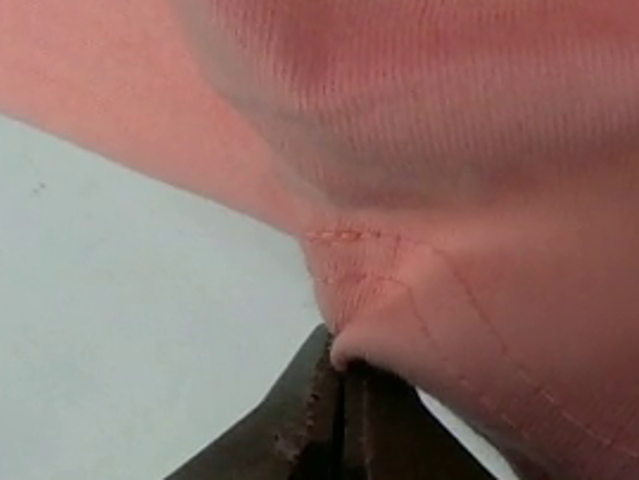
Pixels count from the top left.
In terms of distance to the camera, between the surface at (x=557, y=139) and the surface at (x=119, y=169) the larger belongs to the surface at (x=119, y=169).
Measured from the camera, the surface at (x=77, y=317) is 214 mm away.
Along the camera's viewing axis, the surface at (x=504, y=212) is 103 mm out.
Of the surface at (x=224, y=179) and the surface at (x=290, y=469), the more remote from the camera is the surface at (x=224, y=179).
